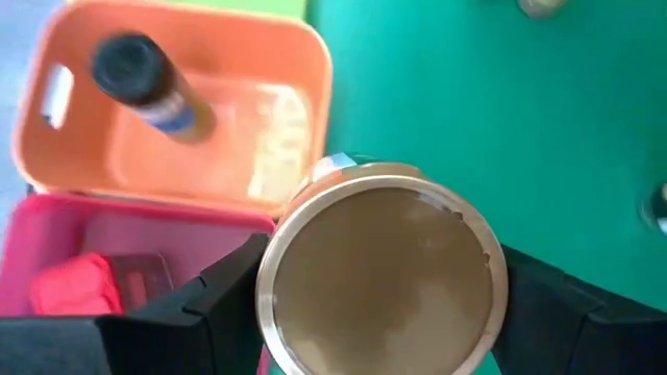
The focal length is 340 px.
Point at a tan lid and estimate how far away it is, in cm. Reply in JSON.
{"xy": [383, 281], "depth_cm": 7.9}
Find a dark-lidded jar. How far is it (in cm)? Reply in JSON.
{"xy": [146, 77], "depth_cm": 20.5}
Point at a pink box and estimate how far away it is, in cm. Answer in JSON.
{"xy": [136, 231], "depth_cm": 29.4}
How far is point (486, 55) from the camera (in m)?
0.335
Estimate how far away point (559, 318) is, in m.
0.063
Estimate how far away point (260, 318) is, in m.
0.076
